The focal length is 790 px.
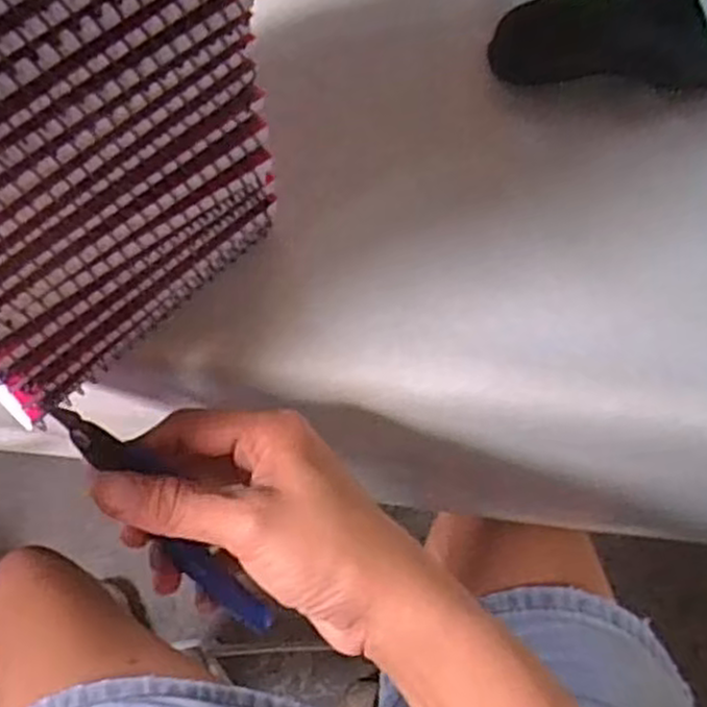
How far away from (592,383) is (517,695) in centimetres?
12.7

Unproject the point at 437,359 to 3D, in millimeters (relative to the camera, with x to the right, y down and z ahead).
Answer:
(34, 2, 322)

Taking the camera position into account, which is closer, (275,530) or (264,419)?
(275,530)

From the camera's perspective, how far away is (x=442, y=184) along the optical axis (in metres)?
0.358

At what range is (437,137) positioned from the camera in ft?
1.201

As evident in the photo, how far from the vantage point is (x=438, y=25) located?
38.0cm

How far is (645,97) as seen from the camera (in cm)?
37.9

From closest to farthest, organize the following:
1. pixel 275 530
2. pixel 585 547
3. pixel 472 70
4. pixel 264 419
pixel 275 530 → pixel 264 419 → pixel 472 70 → pixel 585 547

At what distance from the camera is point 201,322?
319mm

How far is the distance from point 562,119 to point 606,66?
0.034 m

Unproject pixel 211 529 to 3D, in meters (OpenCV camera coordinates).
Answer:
(-0.048, 0.059, 0.265)

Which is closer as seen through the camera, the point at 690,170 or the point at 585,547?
the point at 690,170

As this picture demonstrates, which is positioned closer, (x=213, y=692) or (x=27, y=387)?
(x=27, y=387)

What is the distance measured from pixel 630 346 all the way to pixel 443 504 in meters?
0.222

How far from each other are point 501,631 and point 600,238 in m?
0.177

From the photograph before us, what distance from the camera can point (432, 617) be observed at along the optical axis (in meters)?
0.267

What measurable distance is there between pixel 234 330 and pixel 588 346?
0.147 metres

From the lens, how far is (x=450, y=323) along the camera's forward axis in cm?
33.0

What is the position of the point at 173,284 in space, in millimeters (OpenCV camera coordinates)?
(-70, -27, 306)

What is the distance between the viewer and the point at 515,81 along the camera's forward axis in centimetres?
37.4

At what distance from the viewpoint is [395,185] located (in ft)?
1.166

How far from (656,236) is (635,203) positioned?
0.063 feet

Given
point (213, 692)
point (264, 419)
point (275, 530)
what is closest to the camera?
point (275, 530)
